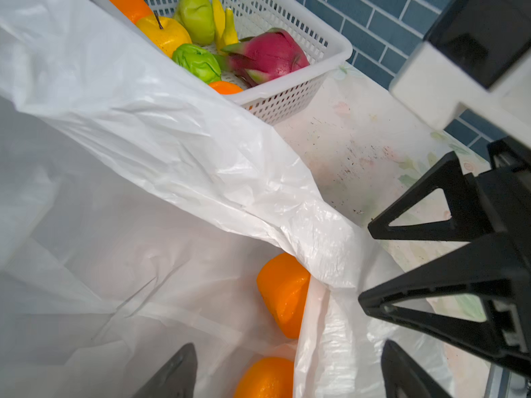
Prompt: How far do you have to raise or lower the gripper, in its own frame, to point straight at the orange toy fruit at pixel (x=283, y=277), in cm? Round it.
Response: Down 4 cm

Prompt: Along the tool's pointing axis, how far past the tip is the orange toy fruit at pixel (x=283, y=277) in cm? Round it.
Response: Around 10 cm

